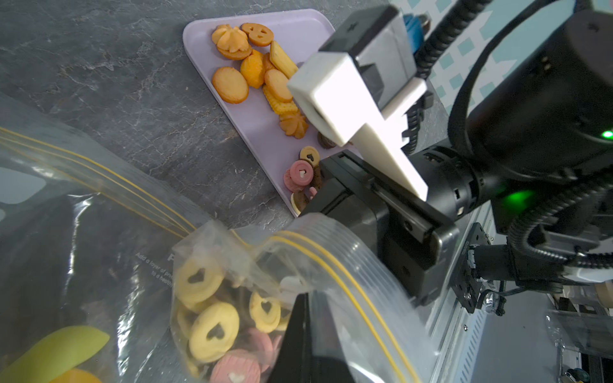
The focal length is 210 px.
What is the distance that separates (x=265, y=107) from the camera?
281mm

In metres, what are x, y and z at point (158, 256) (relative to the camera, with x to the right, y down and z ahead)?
(-0.130, 0.057, 0.185)

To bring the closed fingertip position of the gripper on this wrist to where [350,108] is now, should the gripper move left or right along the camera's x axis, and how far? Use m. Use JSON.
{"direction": "right", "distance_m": 0.017}

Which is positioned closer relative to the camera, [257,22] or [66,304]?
[66,304]

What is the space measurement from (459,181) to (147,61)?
0.31m

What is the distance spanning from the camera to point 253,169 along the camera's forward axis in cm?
25.3

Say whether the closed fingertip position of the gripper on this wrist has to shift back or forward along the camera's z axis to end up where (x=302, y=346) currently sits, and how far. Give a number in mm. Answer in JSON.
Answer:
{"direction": "back", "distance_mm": 30}

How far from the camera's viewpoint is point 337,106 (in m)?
0.09

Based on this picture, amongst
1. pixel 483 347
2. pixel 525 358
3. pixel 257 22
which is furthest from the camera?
pixel 525 358

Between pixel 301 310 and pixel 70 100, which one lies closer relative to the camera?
pixel 301 310

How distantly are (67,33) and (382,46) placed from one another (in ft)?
0.91

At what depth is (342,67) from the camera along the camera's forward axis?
0.275ft

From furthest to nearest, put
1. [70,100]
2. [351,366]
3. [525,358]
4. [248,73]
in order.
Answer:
[525,358] → [248,73] → [70,100] → [351,366]

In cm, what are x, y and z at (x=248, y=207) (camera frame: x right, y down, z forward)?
(-6.7, 2.3, 23.7)

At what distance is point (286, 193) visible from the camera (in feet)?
0.86

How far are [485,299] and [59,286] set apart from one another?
23.62 inches

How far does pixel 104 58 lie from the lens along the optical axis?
7.96 inches

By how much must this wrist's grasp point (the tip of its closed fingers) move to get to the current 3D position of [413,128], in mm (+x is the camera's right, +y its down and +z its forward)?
(63, -83, 36)

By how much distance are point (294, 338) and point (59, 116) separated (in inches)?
9.72

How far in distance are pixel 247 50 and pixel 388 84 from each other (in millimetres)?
239

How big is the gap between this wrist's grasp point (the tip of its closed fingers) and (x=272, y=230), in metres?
0.16

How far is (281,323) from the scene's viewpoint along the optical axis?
110 millimetres

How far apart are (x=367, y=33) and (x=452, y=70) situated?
671 mm

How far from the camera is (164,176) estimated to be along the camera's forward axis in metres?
0.20

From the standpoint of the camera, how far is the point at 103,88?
195 millimetres

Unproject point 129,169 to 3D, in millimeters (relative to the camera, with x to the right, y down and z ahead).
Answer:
(-149, -12, 177)

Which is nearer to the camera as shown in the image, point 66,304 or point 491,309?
point 66,304
